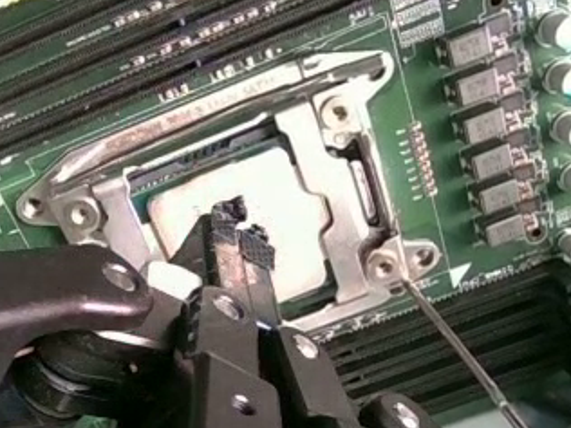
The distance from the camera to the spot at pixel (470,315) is 220 mm.
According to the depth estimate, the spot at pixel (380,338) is 218 mm from the camera.
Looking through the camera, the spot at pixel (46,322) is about 96 mm away.
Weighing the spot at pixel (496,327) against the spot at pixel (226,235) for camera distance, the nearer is the spot at pixel (226,235).
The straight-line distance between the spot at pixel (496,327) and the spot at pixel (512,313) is 6 mm.
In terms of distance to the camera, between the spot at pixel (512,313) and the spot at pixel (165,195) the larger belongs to the spot at pixel (512,313).
